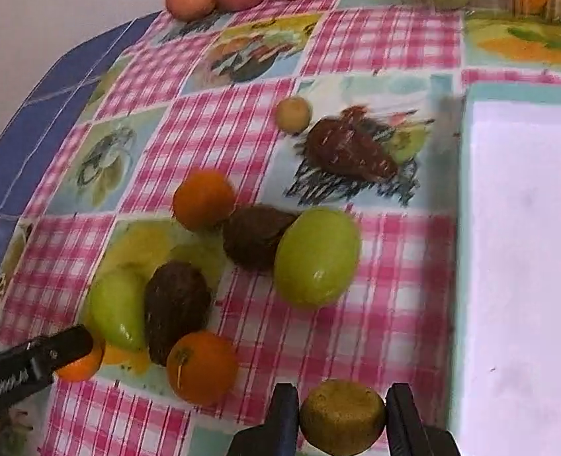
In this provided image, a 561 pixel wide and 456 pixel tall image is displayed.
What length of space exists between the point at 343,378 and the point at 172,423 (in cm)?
9.6

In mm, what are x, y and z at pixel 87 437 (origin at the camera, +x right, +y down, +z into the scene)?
(-125, 123, 208)

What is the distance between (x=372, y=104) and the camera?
264 millimetres

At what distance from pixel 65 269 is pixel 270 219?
19.3 cm

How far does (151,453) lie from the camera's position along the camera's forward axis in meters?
0.187

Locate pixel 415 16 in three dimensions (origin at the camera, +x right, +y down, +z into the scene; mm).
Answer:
(111, -194, 314)

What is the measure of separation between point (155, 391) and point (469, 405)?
164mm

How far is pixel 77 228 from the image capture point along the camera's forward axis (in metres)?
0.317

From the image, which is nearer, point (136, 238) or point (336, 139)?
point (336, 139)

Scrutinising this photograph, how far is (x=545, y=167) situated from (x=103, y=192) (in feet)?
1.076

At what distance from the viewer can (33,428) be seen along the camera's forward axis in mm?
228

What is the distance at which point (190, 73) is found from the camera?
37.2 cm

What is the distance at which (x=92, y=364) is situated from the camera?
22.1cm

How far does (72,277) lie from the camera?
28.7 centimetres

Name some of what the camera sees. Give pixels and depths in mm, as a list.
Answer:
- kiwi [343, 417]: 99 mm

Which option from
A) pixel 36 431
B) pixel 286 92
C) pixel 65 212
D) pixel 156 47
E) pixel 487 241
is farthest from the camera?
pixel 156 47

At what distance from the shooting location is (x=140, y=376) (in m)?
0.216

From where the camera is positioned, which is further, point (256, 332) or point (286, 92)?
point (286, 92)
